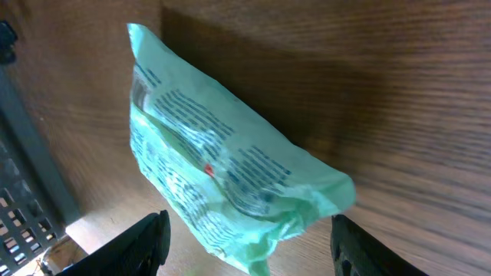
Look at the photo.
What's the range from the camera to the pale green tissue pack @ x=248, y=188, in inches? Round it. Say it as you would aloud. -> four inches
